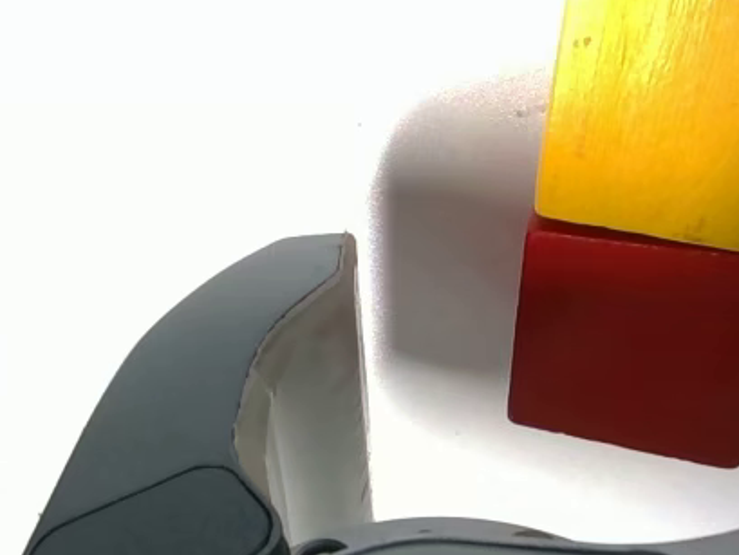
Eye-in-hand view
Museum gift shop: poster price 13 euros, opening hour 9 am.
distance from the spot at (x=67, y=279) to the red cube located at (x=656, y=346)? (Unit: cm) A rough figure will do.
=> 17 cm.
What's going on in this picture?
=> A dark grey gripper finger is near a yellow block and a red block that sit right next to each other.
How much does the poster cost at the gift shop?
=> 13 euros
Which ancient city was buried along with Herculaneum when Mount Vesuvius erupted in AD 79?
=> Pompeii was buried in that eruption.
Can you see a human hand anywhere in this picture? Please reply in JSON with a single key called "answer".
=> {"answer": "no"}
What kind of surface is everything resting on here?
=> It is a plain, brightly lit white surface.
How much extra distance from the camera does the spot at (x=105, y=147) have compared with the red cube located at (x=656, y=346)? (Unit: cm) A rough figure will do.
=> 7 cm.
